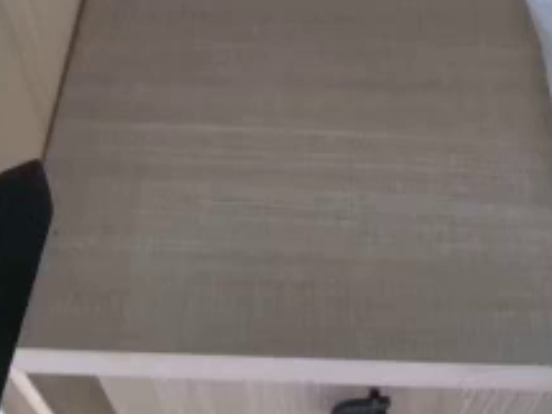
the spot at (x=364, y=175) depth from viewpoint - 42.6 centimeters
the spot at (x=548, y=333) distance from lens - 37.6 centimeters
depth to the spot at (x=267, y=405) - 45.3 centimeters
